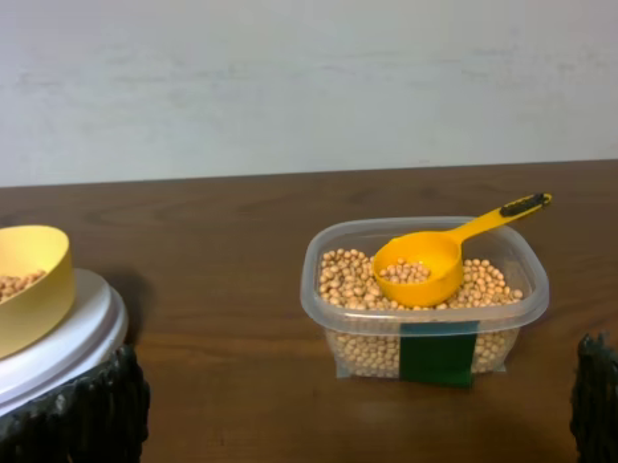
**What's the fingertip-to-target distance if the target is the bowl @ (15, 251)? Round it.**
about 14 inches

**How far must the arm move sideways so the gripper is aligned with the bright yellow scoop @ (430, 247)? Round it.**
2 inches right

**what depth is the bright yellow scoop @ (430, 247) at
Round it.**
about 12 inches

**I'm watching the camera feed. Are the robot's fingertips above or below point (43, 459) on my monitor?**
above

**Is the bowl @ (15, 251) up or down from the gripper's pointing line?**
down

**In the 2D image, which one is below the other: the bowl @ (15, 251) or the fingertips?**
the fingertips

